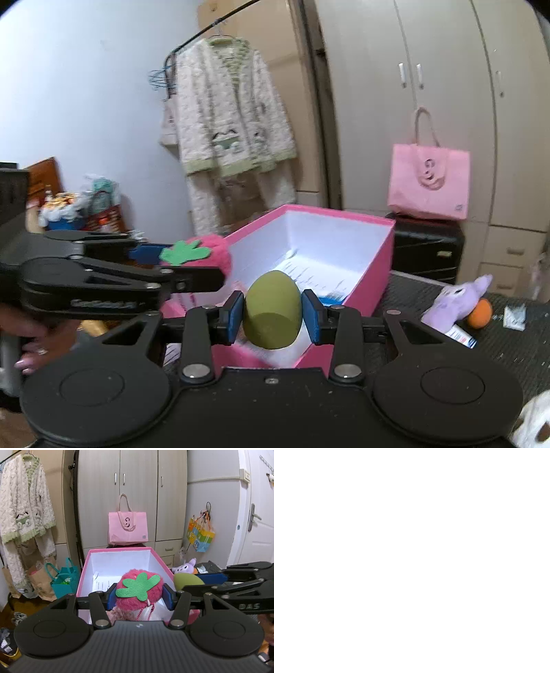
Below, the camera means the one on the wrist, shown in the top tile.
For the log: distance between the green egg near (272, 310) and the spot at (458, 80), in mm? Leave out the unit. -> 1086
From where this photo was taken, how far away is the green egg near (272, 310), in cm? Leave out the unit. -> 12.6
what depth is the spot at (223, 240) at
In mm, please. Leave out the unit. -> 208
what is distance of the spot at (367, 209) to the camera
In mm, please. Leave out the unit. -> 1099
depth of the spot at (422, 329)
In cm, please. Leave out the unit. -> 7.2
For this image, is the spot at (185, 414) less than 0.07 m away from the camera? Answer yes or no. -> Yes
